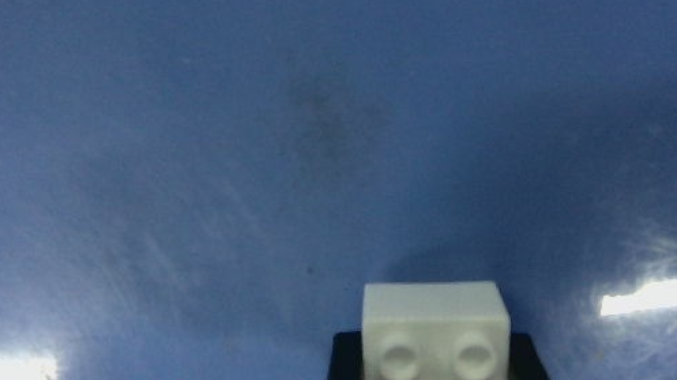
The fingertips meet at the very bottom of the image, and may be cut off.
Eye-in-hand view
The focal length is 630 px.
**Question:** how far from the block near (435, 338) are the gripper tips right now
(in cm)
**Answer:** That's about 2.6 cm.

